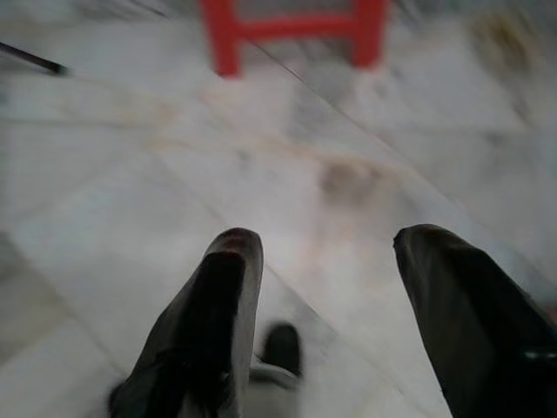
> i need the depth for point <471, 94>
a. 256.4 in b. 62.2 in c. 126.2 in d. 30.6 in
d
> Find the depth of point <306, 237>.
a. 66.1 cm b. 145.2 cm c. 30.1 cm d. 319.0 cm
a
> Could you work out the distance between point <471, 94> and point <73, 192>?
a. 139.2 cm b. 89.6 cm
b
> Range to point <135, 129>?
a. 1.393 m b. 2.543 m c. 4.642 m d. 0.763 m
d
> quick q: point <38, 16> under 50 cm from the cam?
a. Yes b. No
b
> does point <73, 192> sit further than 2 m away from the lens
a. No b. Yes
a
